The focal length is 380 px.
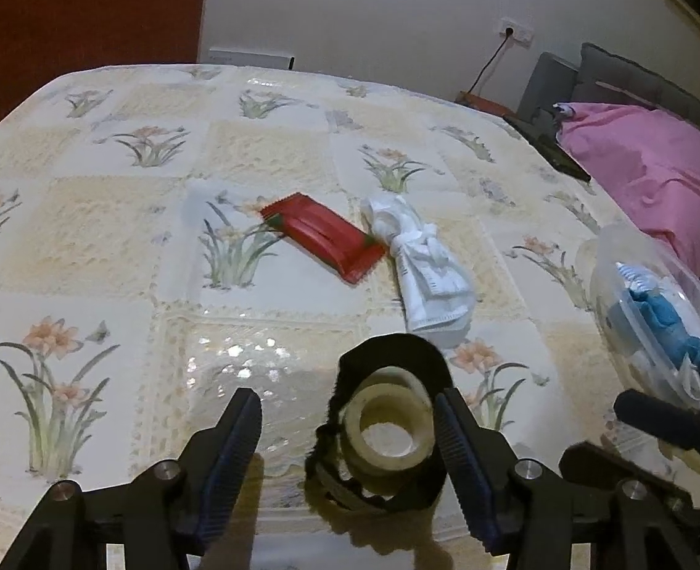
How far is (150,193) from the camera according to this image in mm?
216

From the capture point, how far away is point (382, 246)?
0.224 meters

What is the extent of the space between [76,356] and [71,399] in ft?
0.070

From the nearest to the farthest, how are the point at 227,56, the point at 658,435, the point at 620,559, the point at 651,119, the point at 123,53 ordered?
the point at 620,559 → the point at 658,435 → the point at 123,53 → the point at 651,119 → the point at 227,56

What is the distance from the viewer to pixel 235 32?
55.17 inches

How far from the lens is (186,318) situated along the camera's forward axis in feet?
0.538

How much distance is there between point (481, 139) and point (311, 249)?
0.322 m

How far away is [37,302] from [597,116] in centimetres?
181.2

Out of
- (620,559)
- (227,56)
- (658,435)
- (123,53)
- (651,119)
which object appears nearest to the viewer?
(620,559)

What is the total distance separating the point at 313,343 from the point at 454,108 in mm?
442

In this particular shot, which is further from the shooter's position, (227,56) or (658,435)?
(227,56)

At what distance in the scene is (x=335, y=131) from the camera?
0.330 meters

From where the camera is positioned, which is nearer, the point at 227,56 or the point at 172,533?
the point at 172,533

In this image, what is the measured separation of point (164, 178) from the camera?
0.751 feet

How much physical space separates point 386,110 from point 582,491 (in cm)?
41.5

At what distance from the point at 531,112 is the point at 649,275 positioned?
1618mm

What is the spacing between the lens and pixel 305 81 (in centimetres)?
41.3

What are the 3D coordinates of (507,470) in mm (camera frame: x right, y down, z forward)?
(37, 43, 76)

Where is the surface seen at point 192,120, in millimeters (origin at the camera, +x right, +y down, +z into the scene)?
(-137, -145, 292)

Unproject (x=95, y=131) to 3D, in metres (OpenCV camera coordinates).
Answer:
(-0.219, -0.135, 0.256)

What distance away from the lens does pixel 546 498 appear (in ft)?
0.211

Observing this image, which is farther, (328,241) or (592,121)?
(592,121)

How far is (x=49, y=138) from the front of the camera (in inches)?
9.37
